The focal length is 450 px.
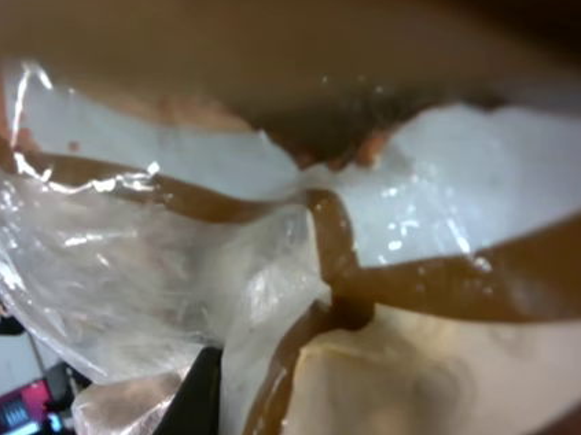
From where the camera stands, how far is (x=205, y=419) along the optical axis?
63 mm

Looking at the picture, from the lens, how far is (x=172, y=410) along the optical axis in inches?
2.57

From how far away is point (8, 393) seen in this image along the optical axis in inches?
104.94

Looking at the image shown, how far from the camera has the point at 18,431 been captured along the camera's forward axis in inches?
100.53

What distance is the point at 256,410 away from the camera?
0.067 metres

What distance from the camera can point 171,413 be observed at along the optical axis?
6.4 cm
